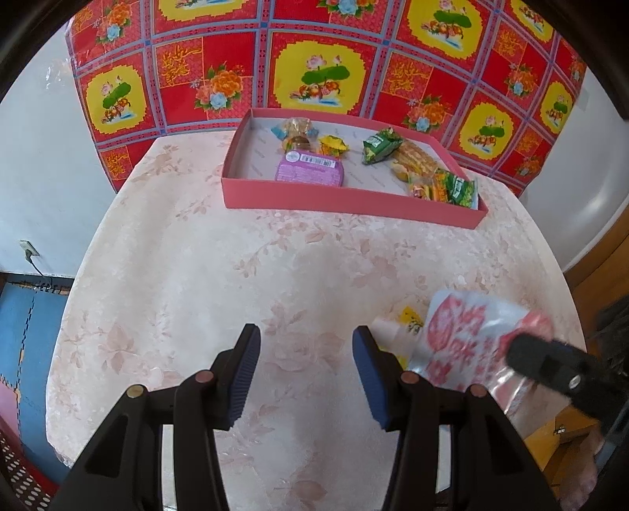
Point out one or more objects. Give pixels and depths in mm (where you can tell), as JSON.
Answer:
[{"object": "socket", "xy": [29, 247]}, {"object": "pale blue-white wall", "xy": [43, 157]}, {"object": "red sheet", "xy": [326, 59]}, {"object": "round table", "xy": [205, 275], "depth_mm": 165}]

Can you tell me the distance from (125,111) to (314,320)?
1.249 ft

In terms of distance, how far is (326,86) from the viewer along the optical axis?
0.812 ft

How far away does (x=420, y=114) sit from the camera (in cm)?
27.4

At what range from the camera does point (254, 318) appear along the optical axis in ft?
0.501

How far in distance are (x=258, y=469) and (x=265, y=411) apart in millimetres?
39

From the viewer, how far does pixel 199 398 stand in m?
0.065

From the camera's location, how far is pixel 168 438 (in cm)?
10.1

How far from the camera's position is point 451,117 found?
26.7cm

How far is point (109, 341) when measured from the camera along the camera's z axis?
12.3cm

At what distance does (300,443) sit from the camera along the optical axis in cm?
11.3

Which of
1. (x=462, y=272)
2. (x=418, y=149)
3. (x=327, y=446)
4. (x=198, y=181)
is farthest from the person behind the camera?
(x=418, y=149)

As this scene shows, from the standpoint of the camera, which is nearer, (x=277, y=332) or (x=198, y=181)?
(x=277, y=332)

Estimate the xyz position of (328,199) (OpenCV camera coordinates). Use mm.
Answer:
(21, -58, 199)

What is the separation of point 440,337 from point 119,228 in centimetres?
25.9

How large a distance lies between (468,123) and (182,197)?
16.60 inches

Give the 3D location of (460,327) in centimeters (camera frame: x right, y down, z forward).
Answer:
(7.0, 2.7, 9.0)
